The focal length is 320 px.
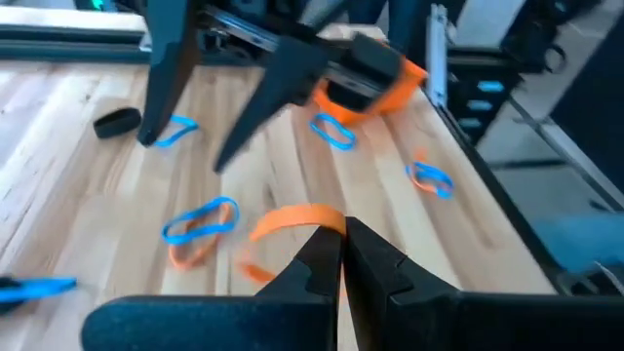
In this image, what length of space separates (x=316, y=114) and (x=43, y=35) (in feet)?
1.447

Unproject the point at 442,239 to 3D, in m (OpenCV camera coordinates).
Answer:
(0.132, 0.063, 0.324)

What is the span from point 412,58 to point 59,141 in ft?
1.702

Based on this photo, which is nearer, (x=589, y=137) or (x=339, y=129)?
(x=339, y=129)

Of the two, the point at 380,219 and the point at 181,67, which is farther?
the point at 380,219

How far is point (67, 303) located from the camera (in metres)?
0.244

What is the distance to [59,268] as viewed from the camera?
10.31 inches

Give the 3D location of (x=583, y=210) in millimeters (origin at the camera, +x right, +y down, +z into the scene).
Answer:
(1346, 160, 1559)

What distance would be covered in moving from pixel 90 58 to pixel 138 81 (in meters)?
0.091

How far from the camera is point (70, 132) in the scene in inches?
14.55

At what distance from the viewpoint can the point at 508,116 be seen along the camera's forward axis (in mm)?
2051

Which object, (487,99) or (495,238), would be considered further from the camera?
(487,99)

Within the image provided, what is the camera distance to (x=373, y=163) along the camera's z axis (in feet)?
1.282

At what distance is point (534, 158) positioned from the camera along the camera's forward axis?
179.5cm

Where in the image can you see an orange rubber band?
(292, 219)

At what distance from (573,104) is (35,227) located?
8.016 ft

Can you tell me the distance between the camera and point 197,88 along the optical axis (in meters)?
0.455

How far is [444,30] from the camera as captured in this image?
493mm
